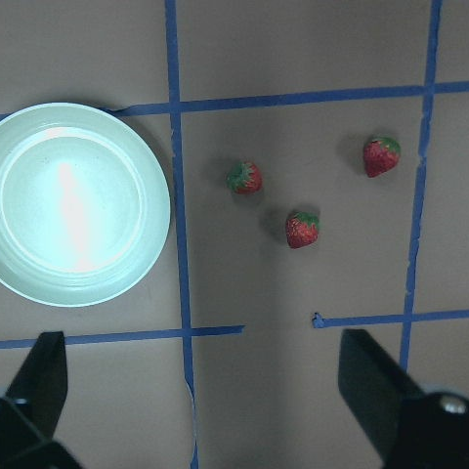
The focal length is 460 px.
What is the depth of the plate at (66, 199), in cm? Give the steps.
True size ≈ 19.6 cm
Edges: (65, 104), (65, 305)
Apparent size = 305 − 104 = 201 px
Depth = focal length × true size / apparent size = 460 × 19.6 / 201 = 44.9 cm
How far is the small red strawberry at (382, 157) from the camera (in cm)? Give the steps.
True size ≈ 3.1 cm
Edges: (382, 138), (382, 172)
Apparent size = 172 − 138 = 34 px
Depth = focal length × true size / apparent size = 460 × 3.1 / 34 = 41.9 cm
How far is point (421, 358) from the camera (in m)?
0.511
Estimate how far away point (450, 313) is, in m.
0.495
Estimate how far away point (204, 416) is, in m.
0.530
